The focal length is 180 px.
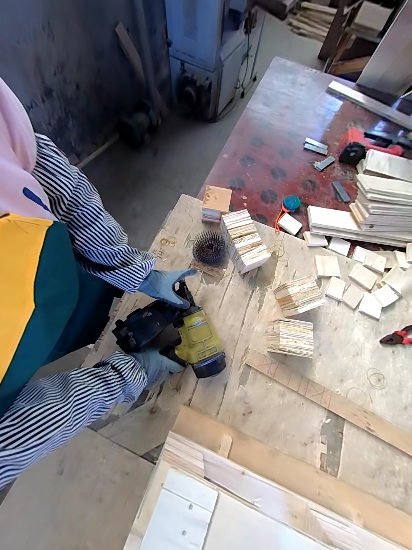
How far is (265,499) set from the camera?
39.6cm

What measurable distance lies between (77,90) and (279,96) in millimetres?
1513

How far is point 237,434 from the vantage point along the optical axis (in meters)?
0.47

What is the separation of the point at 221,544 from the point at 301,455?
0.912 ft

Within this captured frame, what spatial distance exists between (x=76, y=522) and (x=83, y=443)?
151mm

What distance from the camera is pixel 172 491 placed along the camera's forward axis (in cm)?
31.1

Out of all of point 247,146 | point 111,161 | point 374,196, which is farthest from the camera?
point 111,161

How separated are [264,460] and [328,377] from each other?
0.29 m

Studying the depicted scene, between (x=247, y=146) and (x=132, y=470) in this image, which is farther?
(x=247, y=146)

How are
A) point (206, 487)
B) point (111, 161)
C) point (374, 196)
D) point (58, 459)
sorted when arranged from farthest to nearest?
point (111, 161) → point (374, 196) → point (58, 459) → point (206, 487)

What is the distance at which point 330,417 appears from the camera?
500 millimetres

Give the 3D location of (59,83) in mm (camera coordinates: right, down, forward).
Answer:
(-1077, -1403, 1298)

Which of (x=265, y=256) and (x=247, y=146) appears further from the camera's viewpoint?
(x=247, y=146)

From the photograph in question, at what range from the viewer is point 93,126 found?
64.58 inches

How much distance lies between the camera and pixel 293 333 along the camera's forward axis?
47.6cm

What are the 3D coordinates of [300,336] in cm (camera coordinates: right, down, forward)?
(25.4, 16.6, 47.4)

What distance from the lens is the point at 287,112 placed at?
0.92m

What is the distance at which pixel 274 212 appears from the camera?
0.72 metres

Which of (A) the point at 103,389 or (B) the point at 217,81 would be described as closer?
(A) the point at 103,389

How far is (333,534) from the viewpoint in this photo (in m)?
0.35

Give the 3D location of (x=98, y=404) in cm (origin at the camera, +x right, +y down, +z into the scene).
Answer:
(-18.7, 22.5, 30.8)

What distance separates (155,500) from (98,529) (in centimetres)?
25.7

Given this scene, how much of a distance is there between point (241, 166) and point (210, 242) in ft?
1.41
